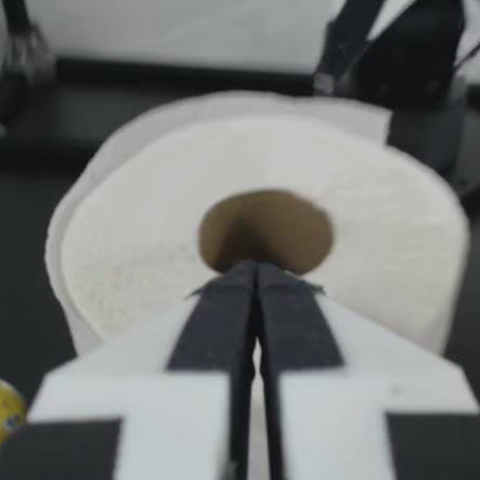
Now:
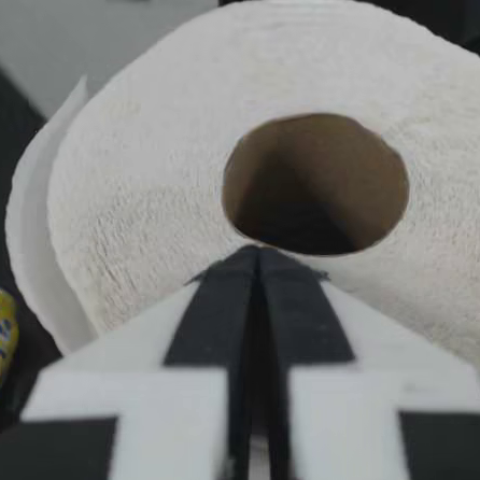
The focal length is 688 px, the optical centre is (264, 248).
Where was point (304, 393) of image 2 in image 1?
moved
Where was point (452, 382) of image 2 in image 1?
on the gripper
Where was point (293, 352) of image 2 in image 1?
on the gripper
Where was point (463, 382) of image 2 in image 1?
on the gripper
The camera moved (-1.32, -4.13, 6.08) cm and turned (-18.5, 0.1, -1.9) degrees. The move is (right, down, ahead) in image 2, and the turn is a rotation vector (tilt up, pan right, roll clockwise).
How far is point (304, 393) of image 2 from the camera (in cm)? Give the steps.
In image 1: it moved, so can't triangulate
Depth: about 6.6 cm
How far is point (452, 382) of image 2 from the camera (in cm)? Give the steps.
In image 1: it moves with the camera, so can't triangulate
Depth: about 6.8 cm
